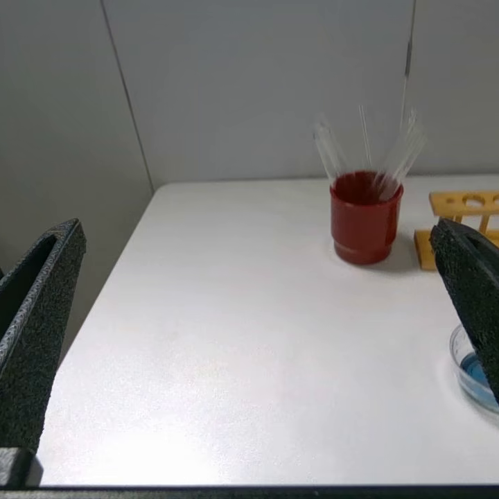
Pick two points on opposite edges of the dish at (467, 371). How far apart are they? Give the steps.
Physical span ≈ 7.0 cm
Edges: (452, 330), (485, 409)
Span in the image = √((485 - 452)² + (409 - 330)²) = 86 px
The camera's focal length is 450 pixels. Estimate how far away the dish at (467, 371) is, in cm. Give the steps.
Depth = focal length · physical span / span in the image = 450 · 7.0 / 86 = 36.6 cm
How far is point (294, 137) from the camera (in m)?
0.686
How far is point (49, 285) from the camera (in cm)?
9.8
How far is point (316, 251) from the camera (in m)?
0.571
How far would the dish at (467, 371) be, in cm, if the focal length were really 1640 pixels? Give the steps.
Depth = focal length · physical span / span in the image = 1640 · 7.0 / 86 = 133.5 cm
